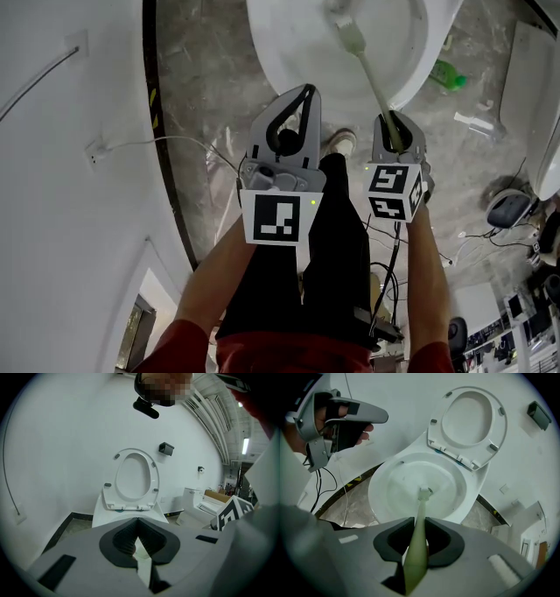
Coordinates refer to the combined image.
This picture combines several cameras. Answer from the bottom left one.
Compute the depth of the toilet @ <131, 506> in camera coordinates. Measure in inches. About 16 inches.
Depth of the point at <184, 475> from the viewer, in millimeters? About 1021 millimeters.
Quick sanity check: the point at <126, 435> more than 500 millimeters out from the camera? Yes.
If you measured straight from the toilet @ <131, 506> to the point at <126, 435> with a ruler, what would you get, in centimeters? About 74 centimeters.
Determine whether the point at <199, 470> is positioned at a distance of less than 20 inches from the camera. No.
